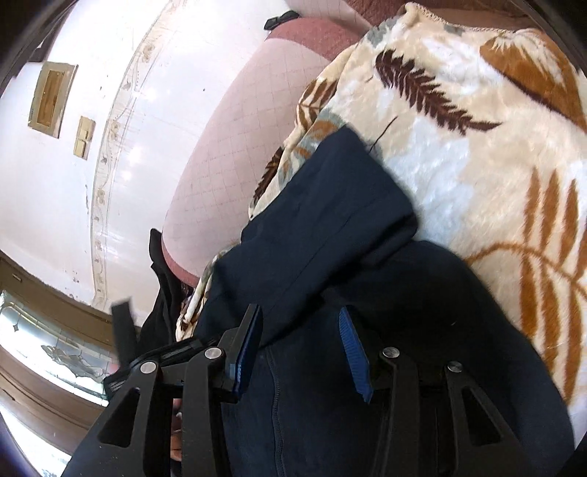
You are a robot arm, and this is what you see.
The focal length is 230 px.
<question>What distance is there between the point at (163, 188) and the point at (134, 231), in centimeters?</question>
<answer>25.4 centimeters</answer>
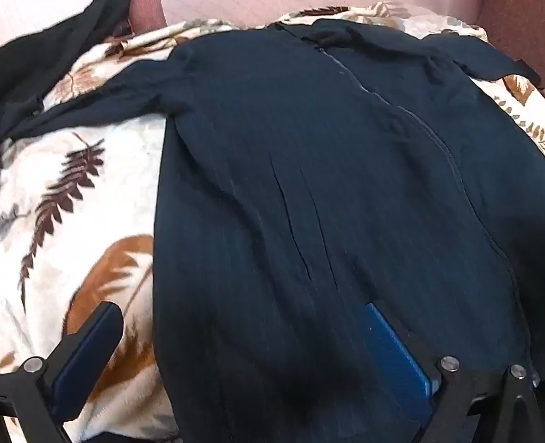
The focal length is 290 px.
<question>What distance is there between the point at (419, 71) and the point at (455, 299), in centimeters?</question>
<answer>29.8 centimeters</answer>
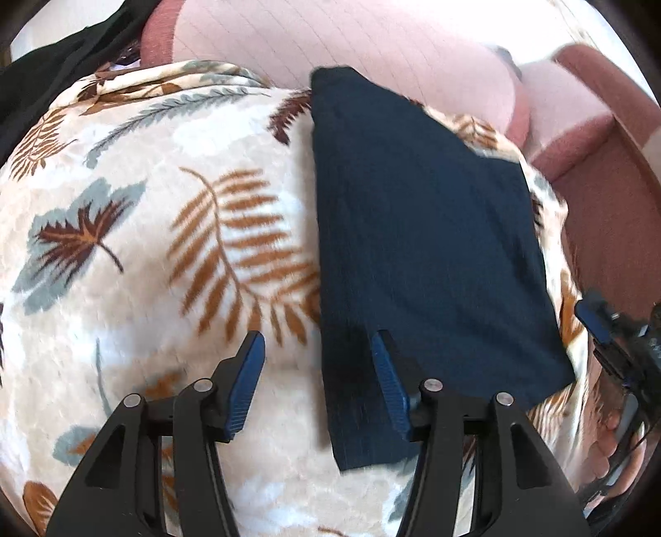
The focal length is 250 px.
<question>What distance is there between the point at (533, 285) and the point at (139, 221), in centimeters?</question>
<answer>31.3 centimeters</answer>
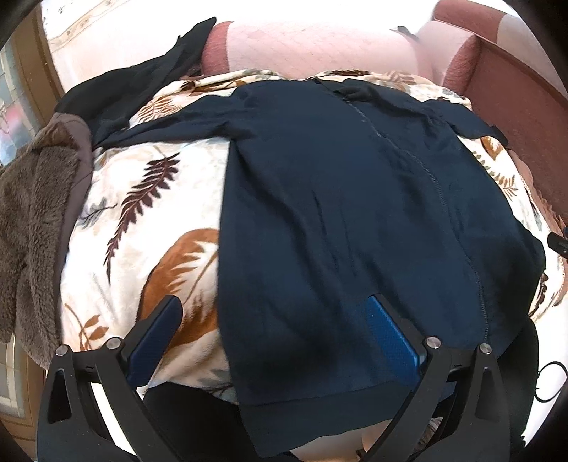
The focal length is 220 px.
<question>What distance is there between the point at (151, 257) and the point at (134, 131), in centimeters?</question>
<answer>27.0 centimeters</answer>
